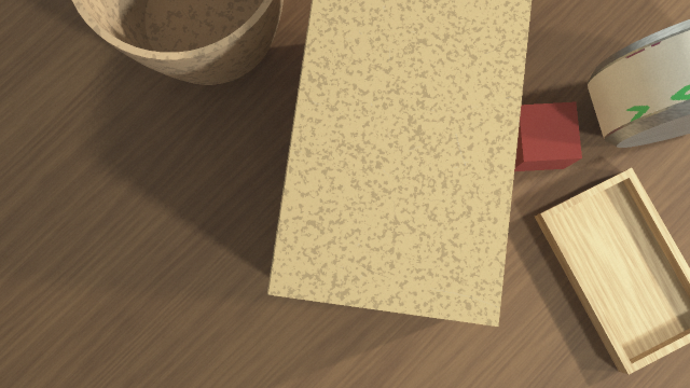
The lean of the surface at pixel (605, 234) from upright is 90°.
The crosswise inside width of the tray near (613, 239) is 4.2 centimeters.
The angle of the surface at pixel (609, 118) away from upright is 3°.
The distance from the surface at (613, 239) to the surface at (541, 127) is 6.7 centimeters.
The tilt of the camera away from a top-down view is 8°.
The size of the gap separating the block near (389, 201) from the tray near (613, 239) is 3.2 centimeters.
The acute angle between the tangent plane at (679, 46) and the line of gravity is 59°.
